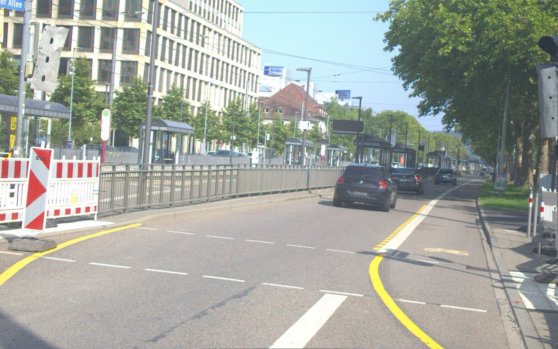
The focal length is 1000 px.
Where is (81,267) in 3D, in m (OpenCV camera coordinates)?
(-2.06, 1.01, 10.51)

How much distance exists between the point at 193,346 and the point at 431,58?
38.0 meters

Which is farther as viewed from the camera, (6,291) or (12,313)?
(6,291)

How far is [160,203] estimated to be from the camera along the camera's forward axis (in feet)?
63.7

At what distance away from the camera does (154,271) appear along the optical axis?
1059 cm

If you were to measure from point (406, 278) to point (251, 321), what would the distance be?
4262 millimetres

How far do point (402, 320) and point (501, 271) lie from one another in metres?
5.61

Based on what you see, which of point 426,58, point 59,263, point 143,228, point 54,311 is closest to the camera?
point 54,311

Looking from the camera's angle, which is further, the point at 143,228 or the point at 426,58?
the point at 426,58

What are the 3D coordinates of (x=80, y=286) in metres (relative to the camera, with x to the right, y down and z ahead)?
(-1.82, 1.06, 9.22)

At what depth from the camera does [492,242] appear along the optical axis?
62.9 feet

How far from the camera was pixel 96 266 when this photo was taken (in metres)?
10.6

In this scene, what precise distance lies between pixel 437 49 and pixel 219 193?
788 inches

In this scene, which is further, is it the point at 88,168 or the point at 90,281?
the point at 88,168

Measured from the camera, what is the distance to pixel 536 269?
572 inches

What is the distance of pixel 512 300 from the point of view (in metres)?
10.9

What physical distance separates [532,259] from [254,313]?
8.74m

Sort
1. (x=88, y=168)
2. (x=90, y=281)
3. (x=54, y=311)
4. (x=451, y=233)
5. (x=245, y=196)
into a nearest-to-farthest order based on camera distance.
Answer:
(x=54, y=311), (x=90, y=281), (x=88, y=168), (x=451, y=233), (x=245, y=196)

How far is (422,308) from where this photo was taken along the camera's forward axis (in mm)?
9676

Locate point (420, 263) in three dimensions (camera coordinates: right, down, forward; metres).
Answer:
(2.01, 1.28, 13.98)

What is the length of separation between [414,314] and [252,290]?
5.30 ft

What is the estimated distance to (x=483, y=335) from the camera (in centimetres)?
853

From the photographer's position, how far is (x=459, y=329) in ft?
28.8
